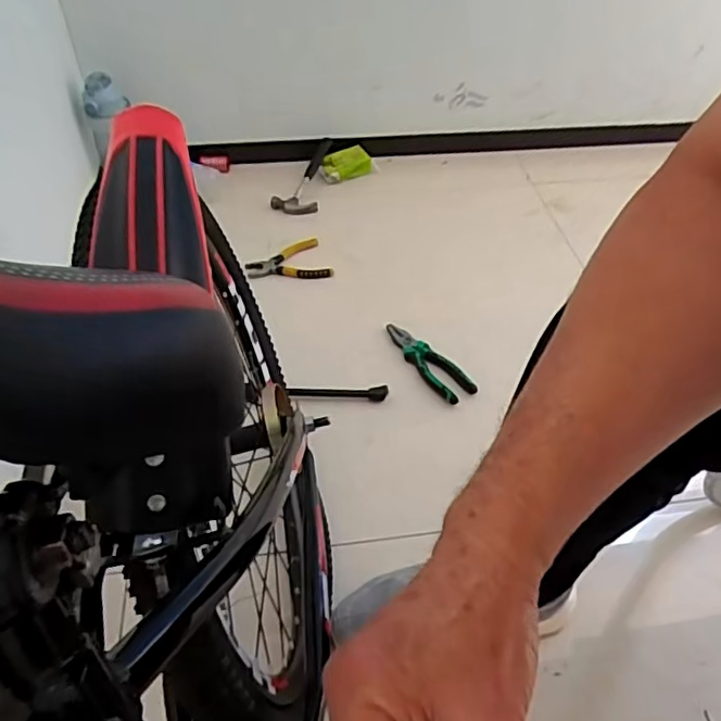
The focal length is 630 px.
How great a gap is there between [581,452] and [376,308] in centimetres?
93.8

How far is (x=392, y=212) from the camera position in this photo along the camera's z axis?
4.279ft

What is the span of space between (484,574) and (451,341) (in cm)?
98.9

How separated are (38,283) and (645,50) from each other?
1.722 metres

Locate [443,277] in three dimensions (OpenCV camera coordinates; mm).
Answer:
(168, -168, 1271)

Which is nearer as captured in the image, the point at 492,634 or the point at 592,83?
the point at 492,634

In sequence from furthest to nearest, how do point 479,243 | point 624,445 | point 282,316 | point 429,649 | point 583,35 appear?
point 583,35, point 479,243, point 282,316, point 624,445, point 429,649

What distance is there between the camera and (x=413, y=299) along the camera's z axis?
1230mm

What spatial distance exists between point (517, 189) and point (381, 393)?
66.6cm

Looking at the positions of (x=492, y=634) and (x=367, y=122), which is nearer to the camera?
(x=492, y=634)

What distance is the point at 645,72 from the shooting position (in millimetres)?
1521

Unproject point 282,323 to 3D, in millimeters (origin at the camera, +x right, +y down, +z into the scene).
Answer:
(-141, -68, 1142)

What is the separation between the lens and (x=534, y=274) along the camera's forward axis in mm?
1267

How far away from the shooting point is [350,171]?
4.448 ft

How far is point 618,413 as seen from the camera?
0.282 meters

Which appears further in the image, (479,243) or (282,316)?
(479,243)

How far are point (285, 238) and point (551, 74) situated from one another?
810mm

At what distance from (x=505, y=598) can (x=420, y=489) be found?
2.009 ft

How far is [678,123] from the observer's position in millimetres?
1375

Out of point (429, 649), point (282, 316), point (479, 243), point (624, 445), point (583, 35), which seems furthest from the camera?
point (583, 35)

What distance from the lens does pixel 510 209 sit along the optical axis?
1357 millimetres

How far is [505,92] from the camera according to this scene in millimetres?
1389

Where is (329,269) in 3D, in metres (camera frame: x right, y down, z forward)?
(-0.056, -0.164, 1.137)
